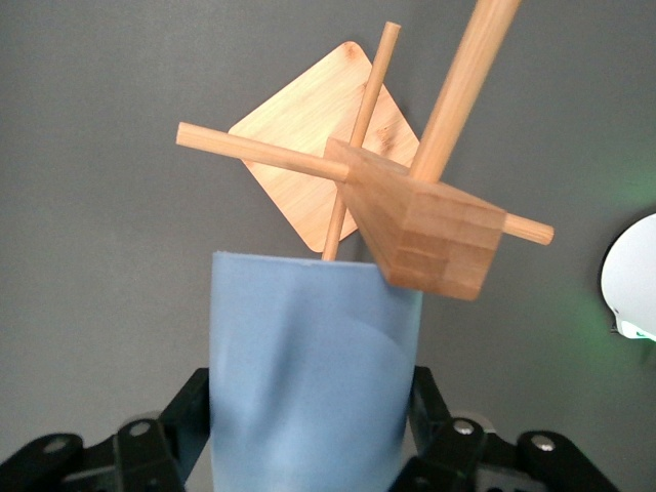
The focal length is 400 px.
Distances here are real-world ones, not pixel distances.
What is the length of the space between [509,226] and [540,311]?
0.356m

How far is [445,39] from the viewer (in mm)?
397

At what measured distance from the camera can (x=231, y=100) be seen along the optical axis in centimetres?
39.7

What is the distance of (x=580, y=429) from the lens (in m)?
0.558

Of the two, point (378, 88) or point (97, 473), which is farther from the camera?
point (378, 88)

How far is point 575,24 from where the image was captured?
1.320ft

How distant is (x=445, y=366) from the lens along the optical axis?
0.510 m

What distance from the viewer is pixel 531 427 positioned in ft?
1.806

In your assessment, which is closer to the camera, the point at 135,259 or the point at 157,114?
the point at 157,114

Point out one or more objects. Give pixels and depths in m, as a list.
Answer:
- cup [313,359]: 0.113 m

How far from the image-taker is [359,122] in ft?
0.872

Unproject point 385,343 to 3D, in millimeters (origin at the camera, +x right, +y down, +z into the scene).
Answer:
(17, 29, 120)

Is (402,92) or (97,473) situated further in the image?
(402,92)

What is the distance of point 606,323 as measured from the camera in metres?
0.510

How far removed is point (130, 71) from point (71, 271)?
0.224 m

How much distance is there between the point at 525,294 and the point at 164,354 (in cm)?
44.6

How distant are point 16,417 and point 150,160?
366 mm

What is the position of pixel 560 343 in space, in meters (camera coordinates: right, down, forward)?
(0.299, 0.126, 0.514)
